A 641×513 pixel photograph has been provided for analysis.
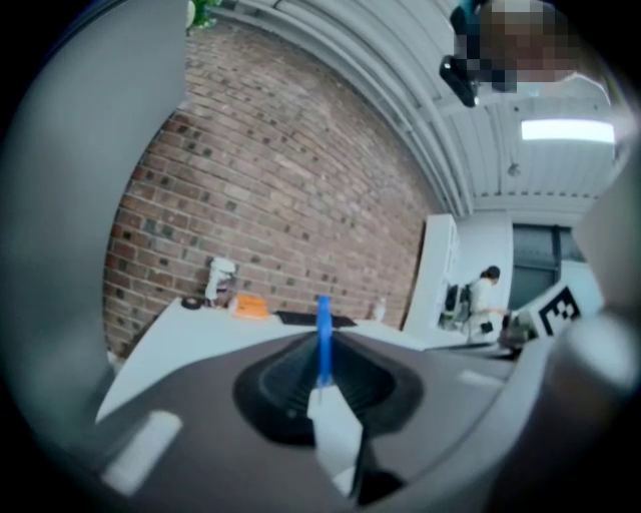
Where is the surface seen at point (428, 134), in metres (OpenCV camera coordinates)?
(1.027, -1.175, 1.035)

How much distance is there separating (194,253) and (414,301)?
171.4 cm

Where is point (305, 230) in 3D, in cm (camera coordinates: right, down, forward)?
(-7.5, -12.4, 72.4)

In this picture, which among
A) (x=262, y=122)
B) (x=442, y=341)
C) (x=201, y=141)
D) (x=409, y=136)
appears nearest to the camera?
(x=201, y=141)

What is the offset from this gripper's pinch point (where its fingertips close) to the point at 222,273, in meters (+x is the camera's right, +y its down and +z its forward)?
(-0.347, 0.004, 0.355)

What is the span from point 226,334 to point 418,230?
69.32 inches

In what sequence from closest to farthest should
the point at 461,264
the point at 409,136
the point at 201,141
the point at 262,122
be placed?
the point at 201,141 → the point at 262,122 → the point at 409,136 → the point at 461,264

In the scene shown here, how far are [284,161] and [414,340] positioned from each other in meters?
1.165

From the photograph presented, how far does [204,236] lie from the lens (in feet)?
1.604

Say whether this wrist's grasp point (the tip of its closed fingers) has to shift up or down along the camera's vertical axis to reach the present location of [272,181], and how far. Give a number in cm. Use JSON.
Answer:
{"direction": "up", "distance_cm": 38.4}

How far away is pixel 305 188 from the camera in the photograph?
70.3 centimetres

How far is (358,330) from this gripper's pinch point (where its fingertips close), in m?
0.744

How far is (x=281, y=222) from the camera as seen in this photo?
65.4 cm

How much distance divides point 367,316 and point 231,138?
1.312 metres

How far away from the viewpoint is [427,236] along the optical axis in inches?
55.74

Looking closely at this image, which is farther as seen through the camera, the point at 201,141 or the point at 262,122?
the point at 262,122

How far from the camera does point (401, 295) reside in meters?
1.330

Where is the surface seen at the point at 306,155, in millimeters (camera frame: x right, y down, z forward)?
(-73, -515, 686)

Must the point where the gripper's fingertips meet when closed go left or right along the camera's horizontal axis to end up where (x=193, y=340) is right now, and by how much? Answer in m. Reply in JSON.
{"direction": "left", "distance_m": 0.321}

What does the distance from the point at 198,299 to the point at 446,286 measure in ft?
6.535

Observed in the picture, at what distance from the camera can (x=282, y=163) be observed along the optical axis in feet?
2.056

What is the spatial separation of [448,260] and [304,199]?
1497 millimetres

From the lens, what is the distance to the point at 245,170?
0.543 meters

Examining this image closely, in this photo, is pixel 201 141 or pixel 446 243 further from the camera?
pixel 446 243

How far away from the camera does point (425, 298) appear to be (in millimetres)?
1272

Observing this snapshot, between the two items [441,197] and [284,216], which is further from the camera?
[441,197]

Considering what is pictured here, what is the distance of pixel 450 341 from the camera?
972 mm
